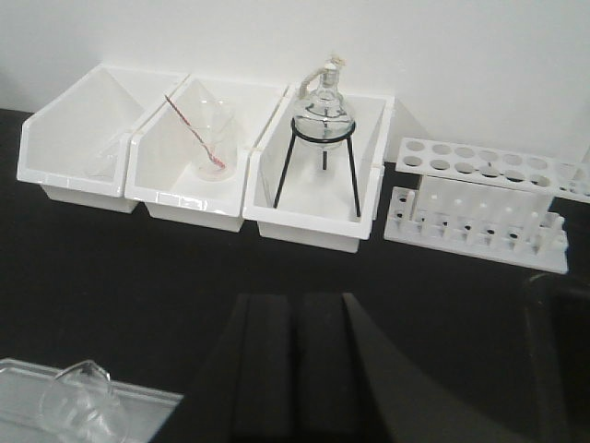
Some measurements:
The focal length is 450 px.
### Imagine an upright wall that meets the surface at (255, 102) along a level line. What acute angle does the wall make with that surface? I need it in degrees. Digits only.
33

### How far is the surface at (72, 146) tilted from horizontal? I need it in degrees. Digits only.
82

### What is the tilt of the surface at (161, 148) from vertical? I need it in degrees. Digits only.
4

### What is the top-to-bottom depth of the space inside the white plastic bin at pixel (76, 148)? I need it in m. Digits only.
0.104

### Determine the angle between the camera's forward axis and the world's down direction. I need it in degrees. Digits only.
46

